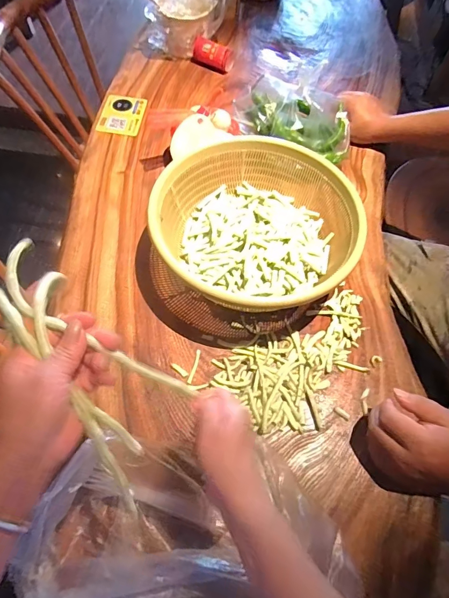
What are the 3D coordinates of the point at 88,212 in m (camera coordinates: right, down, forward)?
(-0.248, -0.158, 0.686)

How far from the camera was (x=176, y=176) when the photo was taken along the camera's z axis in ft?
1.977

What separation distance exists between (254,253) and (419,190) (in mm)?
814

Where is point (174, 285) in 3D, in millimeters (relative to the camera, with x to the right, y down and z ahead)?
(-84, -23, 632)

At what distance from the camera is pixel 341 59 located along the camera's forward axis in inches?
39.31

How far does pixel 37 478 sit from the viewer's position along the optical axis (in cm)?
26.6

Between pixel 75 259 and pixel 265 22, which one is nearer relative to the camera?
pixel 75 259

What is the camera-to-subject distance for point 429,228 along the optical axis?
112.2cm

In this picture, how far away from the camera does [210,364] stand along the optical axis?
1.849 feet

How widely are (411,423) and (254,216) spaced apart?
15.64 inches

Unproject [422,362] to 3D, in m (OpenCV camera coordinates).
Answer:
(0.495, 0.159, 0.938)

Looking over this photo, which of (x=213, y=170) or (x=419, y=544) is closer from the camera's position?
(x=419, y=544)

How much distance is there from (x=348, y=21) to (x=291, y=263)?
965 millimetres

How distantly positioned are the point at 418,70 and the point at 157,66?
70.56 inches

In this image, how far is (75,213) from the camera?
679 mm

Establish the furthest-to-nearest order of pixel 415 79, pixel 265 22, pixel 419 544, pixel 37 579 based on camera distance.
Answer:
1. pixel 415 79
2. pixel 265 22
3. pixel 419 544
4. pixel 37 579

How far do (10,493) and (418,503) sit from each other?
18.40 inches

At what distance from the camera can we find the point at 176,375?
553mm

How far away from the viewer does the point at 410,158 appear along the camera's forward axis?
1.145 metres

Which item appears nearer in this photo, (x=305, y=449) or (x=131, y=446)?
(x=131, y=446)

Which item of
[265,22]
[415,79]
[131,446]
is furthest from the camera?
[415,79]

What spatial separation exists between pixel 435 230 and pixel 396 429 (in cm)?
88.1

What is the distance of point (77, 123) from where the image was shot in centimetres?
114.7
